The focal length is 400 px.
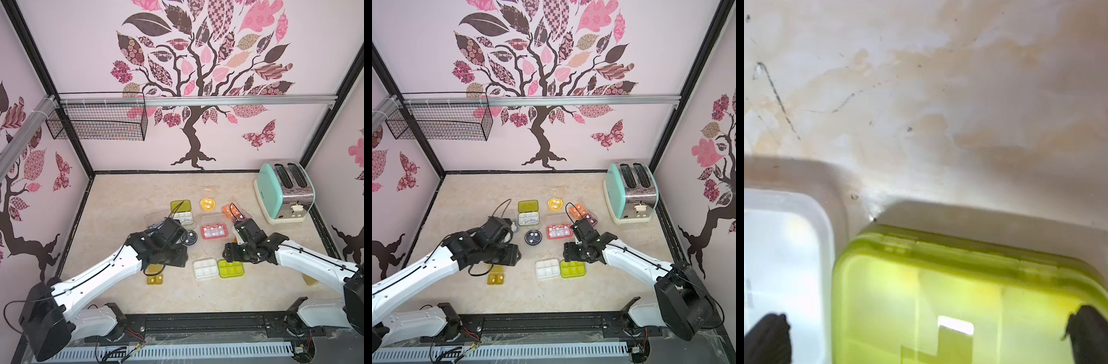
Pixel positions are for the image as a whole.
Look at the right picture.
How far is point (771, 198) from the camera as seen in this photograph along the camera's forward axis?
165 mm

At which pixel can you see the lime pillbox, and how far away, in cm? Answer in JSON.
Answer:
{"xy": [967, 338], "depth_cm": 14.2}

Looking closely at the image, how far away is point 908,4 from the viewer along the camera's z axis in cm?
14.0

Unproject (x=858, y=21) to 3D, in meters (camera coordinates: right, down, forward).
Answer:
(-0.026, -0.059, 0.148)

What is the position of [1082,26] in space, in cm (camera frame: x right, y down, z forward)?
(5.2, -4.8, 12.4)

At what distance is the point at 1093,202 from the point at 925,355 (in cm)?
7.6

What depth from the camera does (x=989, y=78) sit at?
138 mm

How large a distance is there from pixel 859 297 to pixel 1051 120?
0.300ft

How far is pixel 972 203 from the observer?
0.15 metres

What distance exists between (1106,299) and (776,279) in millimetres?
120

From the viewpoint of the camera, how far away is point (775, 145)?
17.5cm

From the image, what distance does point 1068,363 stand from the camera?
13.2 cm

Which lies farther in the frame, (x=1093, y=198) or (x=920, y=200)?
(x=920, y=200)

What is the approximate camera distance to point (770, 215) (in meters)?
0.16

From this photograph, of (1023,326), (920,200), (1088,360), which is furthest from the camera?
(920,200)

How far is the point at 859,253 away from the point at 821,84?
65mm

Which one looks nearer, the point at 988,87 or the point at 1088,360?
the point at 1088,360

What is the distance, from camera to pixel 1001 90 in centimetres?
13.8
